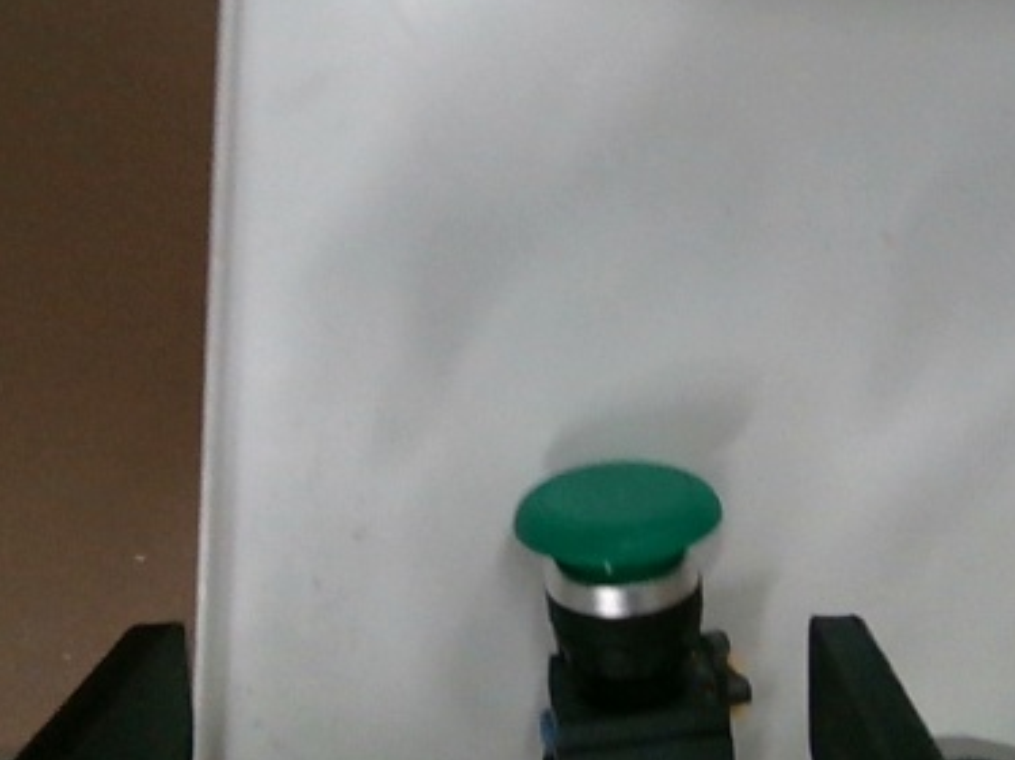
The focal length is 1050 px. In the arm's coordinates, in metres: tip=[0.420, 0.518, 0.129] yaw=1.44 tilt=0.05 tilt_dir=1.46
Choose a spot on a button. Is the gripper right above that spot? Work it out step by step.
Button: at (617, 671)
Spot straight below the gripper: (499, 535)
Offset right in the picture ≈ 0.021 m
Offset up in the picture ≈ -0.018 m
Picture right, in the arm's axes = (cos(yaw), sin(yaw)) = (cos(1.44), sin(1.44)) = (0.130, 0.991)
Picture up, in the arm's axes = (-sin(yaw), cos(yaw)) = (-0.991, 0.130)
Move = offset right · picture right + offset up · picture up = 0.021 · (0.130, 0.991) + (-0.018) · (-0.991, 0.130) = (0.021, 0.018) m
New position = tip + move = (0.420, 0.518) + (0.021, 0.018) = (0.441, 0.536) m
Distance to move = √(0.021² + 0.018²) = 0.028 m
Lined up (within 0.02 m)? 0.028 ≥ 0.02, so no
